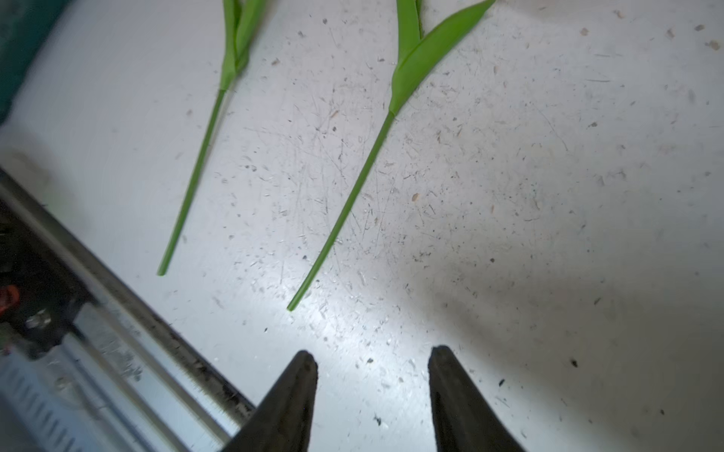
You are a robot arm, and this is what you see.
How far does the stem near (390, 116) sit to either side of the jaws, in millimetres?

right by 16

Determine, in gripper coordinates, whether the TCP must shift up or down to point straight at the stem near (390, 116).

up

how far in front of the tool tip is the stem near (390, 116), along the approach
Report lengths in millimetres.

154

